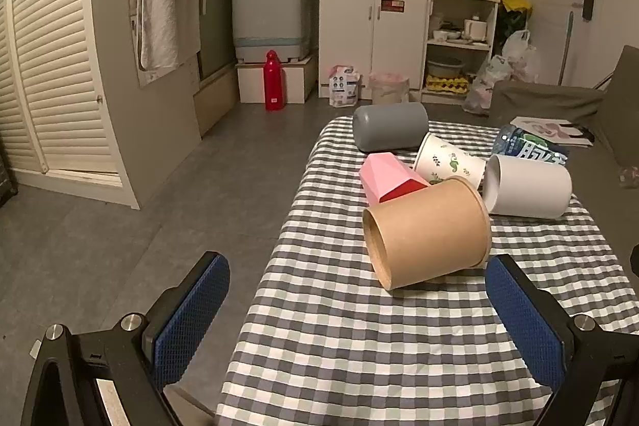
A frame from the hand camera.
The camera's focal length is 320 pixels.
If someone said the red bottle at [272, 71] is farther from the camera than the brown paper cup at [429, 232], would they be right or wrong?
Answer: right
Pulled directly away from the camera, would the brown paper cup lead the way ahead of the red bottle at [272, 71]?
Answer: no
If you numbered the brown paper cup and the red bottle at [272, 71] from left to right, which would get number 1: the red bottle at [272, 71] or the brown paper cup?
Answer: the red bottle
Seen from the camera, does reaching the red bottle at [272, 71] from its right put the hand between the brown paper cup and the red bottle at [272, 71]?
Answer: yes
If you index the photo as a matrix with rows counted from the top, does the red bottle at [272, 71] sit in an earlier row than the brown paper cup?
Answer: yes
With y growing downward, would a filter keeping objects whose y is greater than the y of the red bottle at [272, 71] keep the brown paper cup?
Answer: yes
